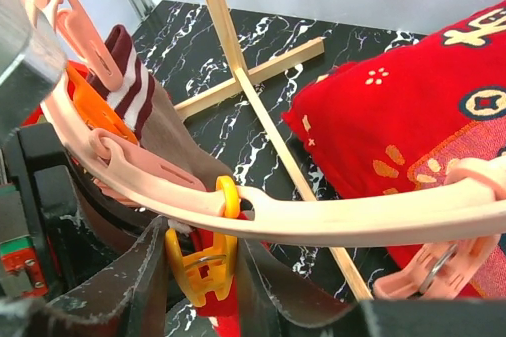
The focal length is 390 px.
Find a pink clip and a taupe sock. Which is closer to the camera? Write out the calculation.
Pink clip: at (75, 25), depth: about 23.1 cm
Taupe sock: at (141, 102), depth: about 27.1 cm
Depths: 23.1 < 27.1
Answer: pink clip
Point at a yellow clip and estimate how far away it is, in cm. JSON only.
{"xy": [201, 272], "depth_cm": 13.9}
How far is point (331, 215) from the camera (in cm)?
9.4
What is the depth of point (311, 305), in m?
0.074
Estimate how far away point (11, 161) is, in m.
0.123
